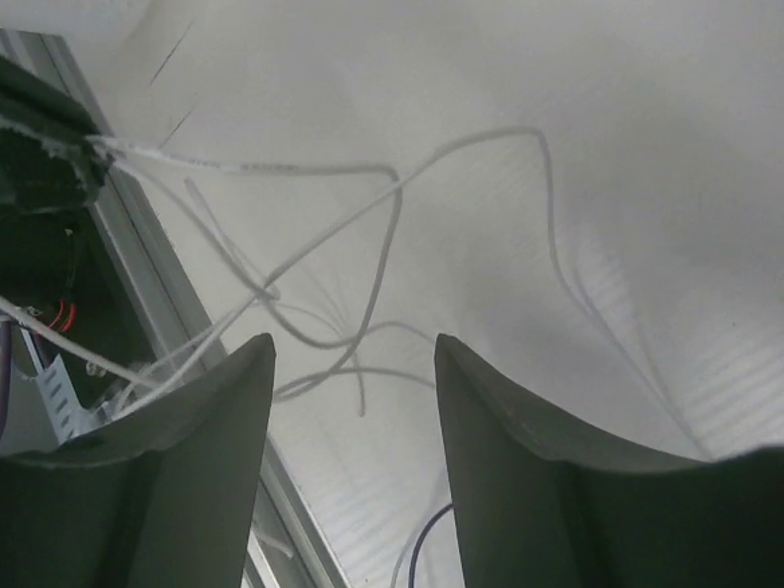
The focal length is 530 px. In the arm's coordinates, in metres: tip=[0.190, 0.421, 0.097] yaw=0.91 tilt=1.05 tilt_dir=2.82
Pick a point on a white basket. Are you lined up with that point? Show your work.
White basket: pixel (87, 3)
Where the gripper would land, going straight down: (464, 340)
Gap right in the image ~ -0.202 m
Gap up in the image ~ 0.189 m
Image right, in the arm's axes = (cos(yaw), sin(yaw)) = (cos(0.91), sin(0.91)) = (0.614, 0.790)
Image up, in the arm's axes = (-sin(yaw), cos(yaw)) = (-0.790, 0.614)
Move = gap right * image right + gap up * image up = -0.202 * (0.614, 0.790) + 0.189 * (-0.790, 0.614) = (-0.273, -0.044) m
Goal = tip + move = (0.190, 0.421) + (-0.273, -0.044) = (-0.083, 0.377) m
Distance to move = sqrt((-0.273)**2 + (-0.044)**2) = 0.277 m
Lined up (within 0.02 m)? 0.277 >= 0.02, so no
